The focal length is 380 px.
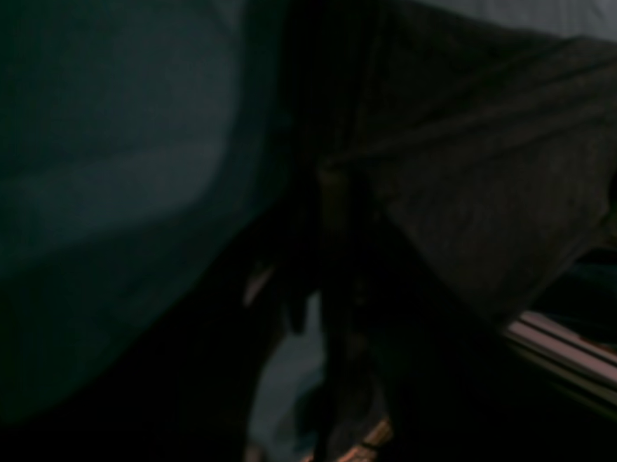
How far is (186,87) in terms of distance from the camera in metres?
0.111

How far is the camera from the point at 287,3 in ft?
0.396

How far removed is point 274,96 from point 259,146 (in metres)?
0.017

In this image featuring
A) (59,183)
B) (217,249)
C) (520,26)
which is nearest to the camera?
(59,183)

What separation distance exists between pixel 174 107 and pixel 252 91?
0.084 feet

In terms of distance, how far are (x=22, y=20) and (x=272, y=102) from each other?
67mm

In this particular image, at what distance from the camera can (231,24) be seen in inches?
4.44

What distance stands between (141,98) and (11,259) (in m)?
0.053

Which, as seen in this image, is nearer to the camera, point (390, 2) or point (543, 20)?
point (390, 2)

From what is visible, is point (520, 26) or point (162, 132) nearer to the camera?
point (162, 132)

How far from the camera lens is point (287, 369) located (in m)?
0.173

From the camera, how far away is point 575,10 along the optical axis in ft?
0.802

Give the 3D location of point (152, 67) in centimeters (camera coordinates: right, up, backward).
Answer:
(-4.2, 4.4, -10.4)

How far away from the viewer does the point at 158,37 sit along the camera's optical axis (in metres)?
0.103

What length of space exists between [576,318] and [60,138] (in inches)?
40.96

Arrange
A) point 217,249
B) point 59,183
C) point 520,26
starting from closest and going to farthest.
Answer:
point 59,183
point 217,249
point 520,26

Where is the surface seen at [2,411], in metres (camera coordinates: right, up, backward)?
(-0.085, -0.051, -0.110)

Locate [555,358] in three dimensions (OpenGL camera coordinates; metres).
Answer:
(0.253, -0.130, -0.375)

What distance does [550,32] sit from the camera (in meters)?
0.228

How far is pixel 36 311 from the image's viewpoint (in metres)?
0.107

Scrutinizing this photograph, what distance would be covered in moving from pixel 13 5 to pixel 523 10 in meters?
0.232

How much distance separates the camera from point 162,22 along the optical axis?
102 mm
